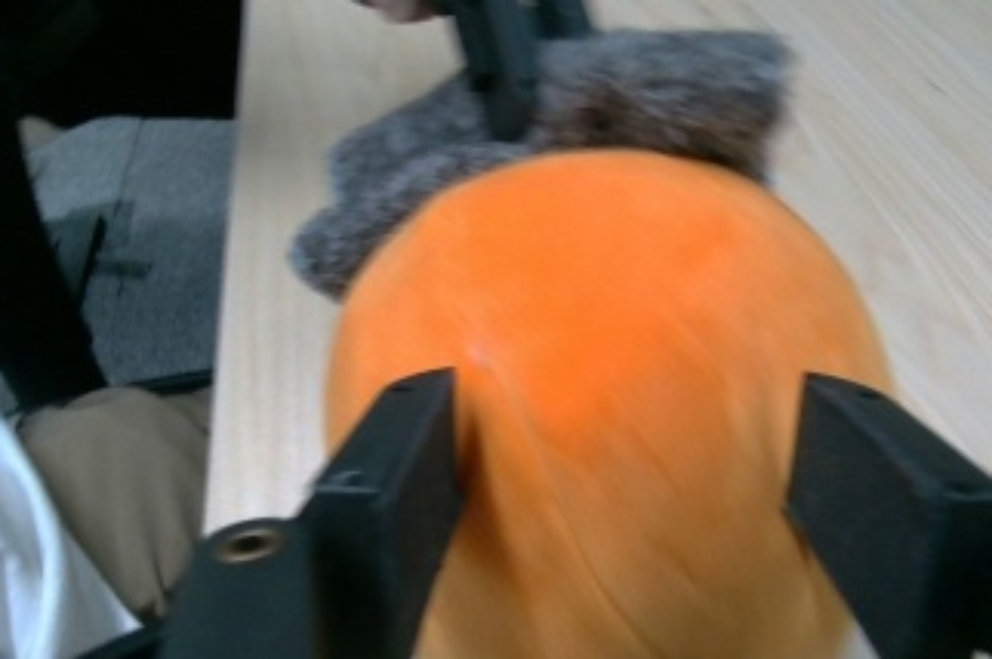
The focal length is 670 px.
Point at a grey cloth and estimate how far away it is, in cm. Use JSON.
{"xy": [673, 93], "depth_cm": 14.0}
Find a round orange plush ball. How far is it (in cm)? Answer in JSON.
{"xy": [630, 300], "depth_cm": 9.8}
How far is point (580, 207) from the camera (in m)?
0.129
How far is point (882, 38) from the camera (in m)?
0.371
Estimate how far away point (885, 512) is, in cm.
7.4
